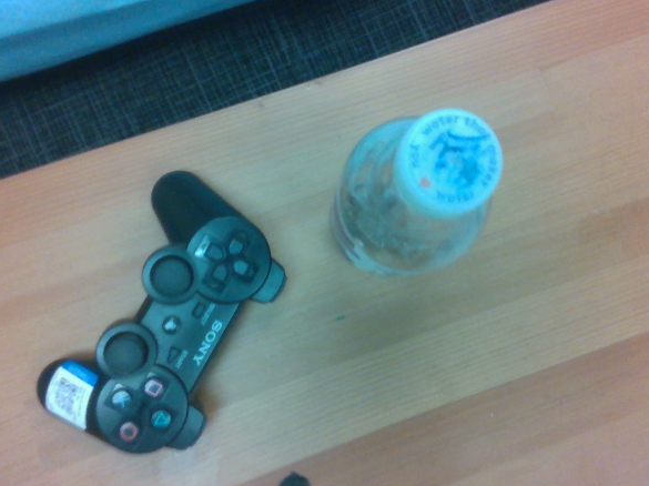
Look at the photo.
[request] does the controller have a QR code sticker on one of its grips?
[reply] yes, on one grip
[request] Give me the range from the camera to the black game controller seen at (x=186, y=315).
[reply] 37.0 cm
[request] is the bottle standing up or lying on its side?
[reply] standing upright
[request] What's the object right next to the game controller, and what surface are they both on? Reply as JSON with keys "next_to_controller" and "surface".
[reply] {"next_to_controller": "bottle", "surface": "wooden table"}
